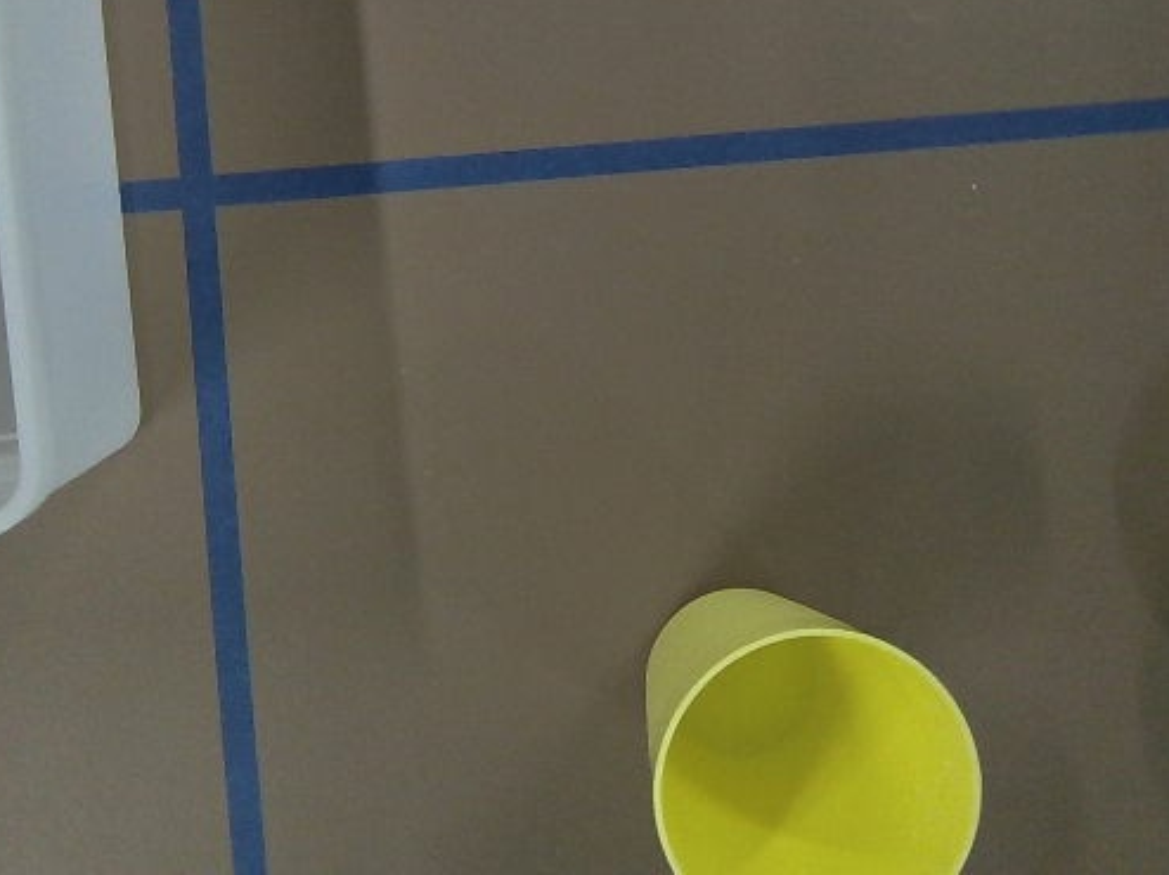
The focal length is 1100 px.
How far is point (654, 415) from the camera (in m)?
0.34
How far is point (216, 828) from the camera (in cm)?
33.5
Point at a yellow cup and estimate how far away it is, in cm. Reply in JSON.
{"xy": [812, 750], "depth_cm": 32.6}
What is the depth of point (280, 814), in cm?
33.6
